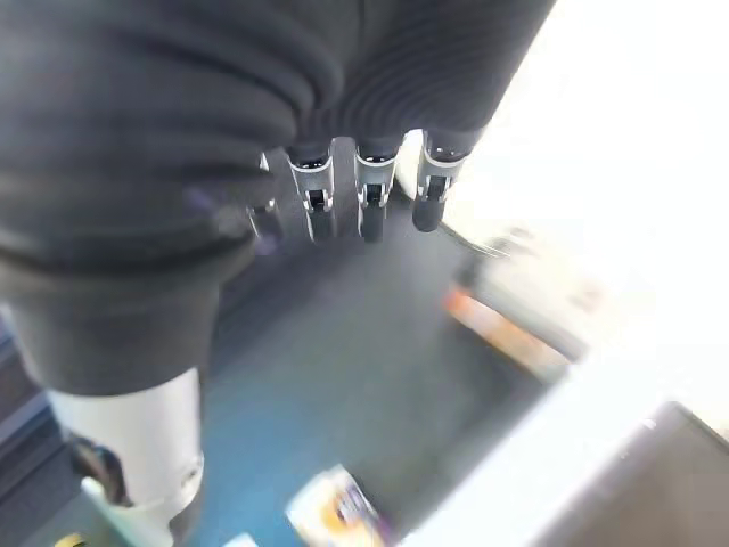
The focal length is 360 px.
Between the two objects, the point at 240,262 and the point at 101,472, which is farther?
the point at 101,472

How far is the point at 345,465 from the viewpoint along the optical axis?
47.8cm

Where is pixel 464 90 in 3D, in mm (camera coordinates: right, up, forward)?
(20, 35, 63)

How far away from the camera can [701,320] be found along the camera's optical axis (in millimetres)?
234

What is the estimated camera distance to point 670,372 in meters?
0.221

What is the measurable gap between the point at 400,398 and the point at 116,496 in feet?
1.453

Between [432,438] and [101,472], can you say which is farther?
[432,438]

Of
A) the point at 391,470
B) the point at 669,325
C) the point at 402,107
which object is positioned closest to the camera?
the point at 402,107

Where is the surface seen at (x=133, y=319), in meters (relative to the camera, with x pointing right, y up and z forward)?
(-0.030, -0.004, 0.050)

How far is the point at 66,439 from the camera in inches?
3.04

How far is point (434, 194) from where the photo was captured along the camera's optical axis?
15.0 centimetres

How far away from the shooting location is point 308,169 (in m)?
0.139

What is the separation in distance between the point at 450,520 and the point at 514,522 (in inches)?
1.51

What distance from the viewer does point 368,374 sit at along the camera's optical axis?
20.30 inches

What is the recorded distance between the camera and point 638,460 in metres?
0.429

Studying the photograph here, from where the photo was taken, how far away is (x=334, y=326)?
1.804ft

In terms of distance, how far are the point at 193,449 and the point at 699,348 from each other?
0.290 meters

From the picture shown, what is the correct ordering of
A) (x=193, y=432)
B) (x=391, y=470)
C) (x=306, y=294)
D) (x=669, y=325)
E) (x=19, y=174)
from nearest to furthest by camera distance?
(x=19, y=174), (x=193, y=432), (x=669, y=325), (x=391, y=470), (x=306, y=294)

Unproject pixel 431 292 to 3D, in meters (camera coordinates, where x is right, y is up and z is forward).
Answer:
(0.128, -0.001, 0.551)

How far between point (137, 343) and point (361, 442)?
47.7cm

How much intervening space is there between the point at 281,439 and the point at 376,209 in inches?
16.78

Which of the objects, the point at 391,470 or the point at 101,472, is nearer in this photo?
the point at 101,472
